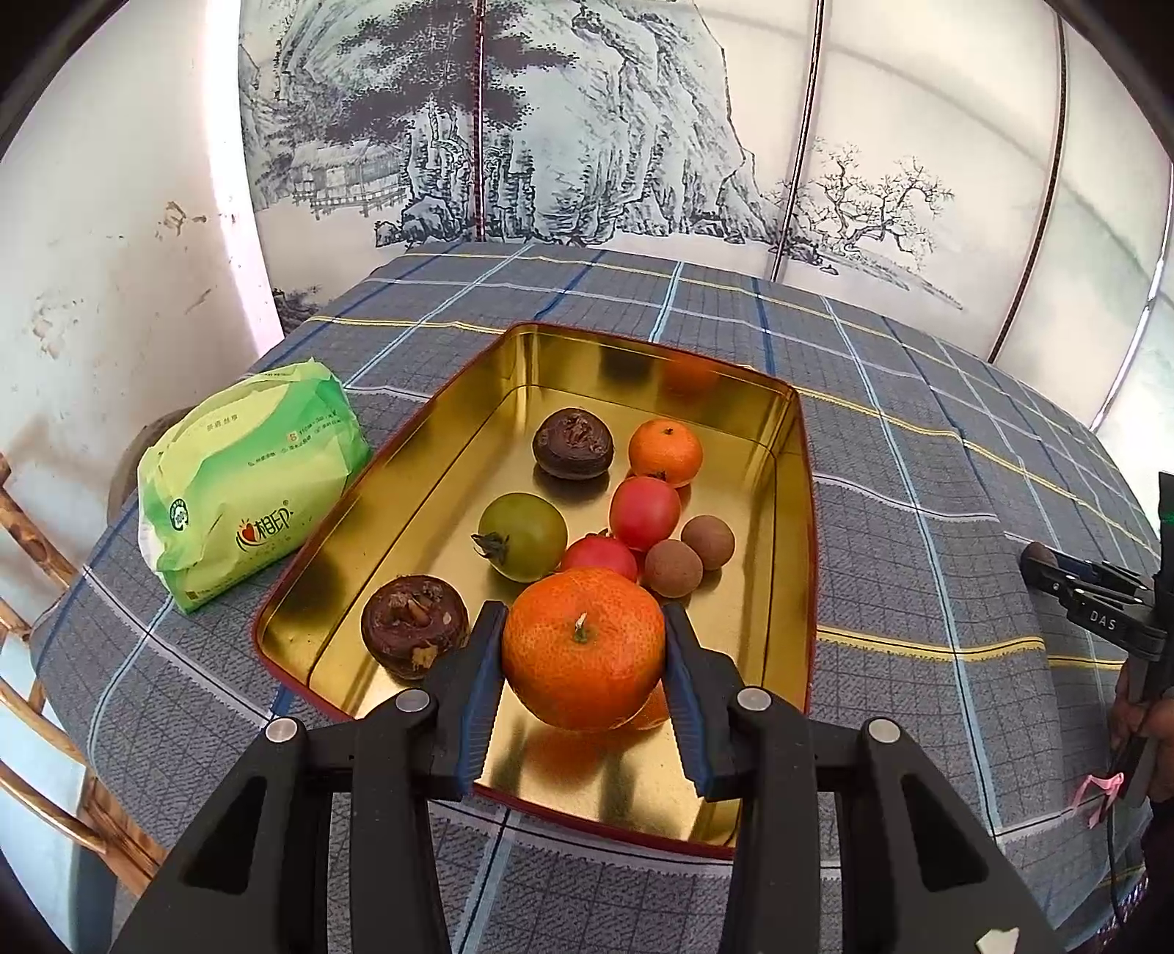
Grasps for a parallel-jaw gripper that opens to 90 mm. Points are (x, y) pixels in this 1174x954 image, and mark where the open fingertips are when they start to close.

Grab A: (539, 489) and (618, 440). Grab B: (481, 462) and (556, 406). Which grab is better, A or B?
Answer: A

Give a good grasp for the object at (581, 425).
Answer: [[514, 455], [632, 463]]

